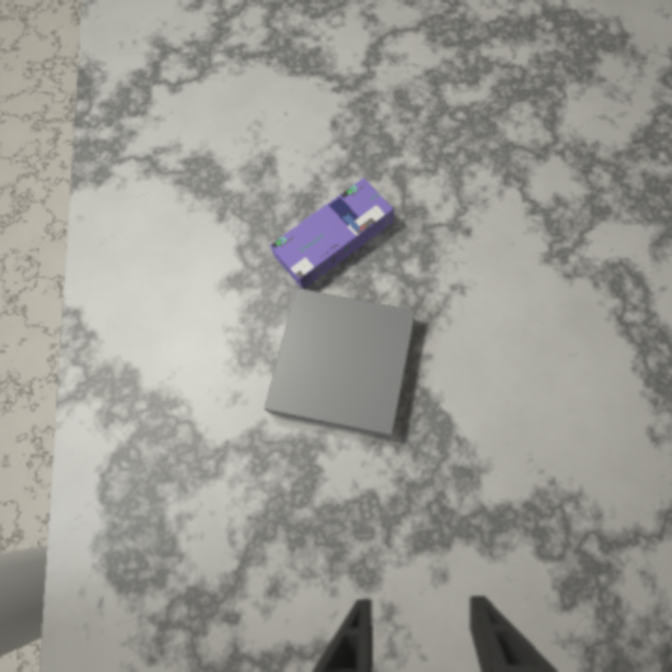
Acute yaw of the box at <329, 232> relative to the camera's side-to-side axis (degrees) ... 39
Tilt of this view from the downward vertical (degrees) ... 17
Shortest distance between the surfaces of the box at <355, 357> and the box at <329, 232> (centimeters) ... 0.7
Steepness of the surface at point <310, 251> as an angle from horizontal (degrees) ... 0
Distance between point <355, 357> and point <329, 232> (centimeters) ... 11.2
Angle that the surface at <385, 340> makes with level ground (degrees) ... 0
